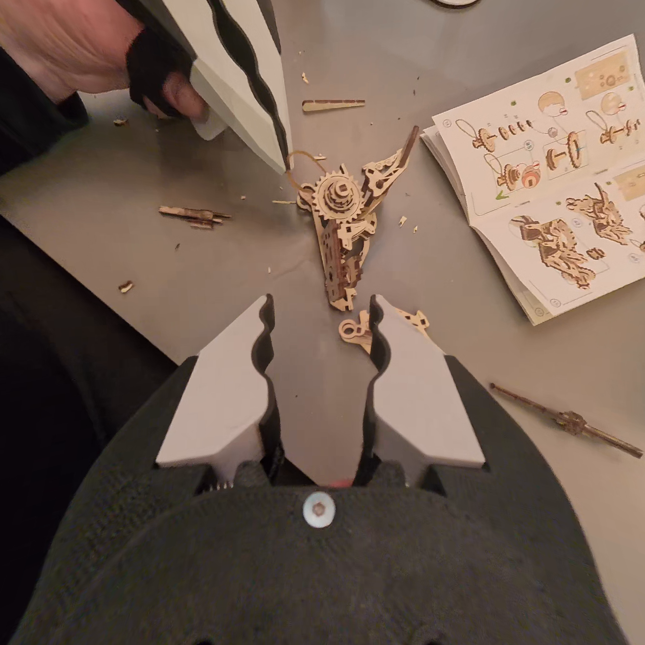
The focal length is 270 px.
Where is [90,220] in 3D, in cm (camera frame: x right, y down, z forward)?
(-18.2, -8.0, 21.2)

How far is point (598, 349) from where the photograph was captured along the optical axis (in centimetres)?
19.2

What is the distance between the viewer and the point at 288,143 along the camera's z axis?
0.170 meters

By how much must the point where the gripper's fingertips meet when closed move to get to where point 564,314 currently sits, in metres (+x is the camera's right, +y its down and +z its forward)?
(0.176, 0.009, 0.044)

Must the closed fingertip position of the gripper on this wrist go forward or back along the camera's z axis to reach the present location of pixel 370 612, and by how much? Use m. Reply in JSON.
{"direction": "back", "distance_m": 0.114}

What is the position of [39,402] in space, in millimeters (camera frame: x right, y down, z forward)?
(-179, 51, 171)

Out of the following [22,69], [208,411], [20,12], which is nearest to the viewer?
[208,411]

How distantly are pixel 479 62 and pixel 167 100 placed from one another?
0.260 metres

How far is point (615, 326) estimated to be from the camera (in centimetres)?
19.5

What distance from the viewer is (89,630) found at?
0.121 feet

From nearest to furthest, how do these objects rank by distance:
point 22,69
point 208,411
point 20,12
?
1. point 208,411
2. point 20,12
3. point 22,69

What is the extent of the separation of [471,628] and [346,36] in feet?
1.191

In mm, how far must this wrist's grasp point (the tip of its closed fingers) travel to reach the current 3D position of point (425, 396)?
88

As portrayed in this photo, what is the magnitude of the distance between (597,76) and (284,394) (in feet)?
1.094

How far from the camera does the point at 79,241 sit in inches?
8.24

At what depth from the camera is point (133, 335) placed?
0.652 ft

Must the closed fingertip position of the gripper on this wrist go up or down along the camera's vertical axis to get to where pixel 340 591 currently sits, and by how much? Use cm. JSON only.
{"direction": "down", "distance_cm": 5.5}

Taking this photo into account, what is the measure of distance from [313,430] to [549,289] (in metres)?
0.185

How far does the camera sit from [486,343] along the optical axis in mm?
194

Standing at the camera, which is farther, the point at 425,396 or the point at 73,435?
the point at 73,435

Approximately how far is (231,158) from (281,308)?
5.26 inches

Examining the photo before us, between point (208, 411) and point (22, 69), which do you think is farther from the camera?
point (22, 69)

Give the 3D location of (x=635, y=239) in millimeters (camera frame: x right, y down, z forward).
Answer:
(223, -59, 193)

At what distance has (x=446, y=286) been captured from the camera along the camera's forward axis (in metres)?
0.202

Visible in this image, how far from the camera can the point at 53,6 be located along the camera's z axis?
143 mm

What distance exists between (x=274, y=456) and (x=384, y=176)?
194 millimetres

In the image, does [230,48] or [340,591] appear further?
[230,48]
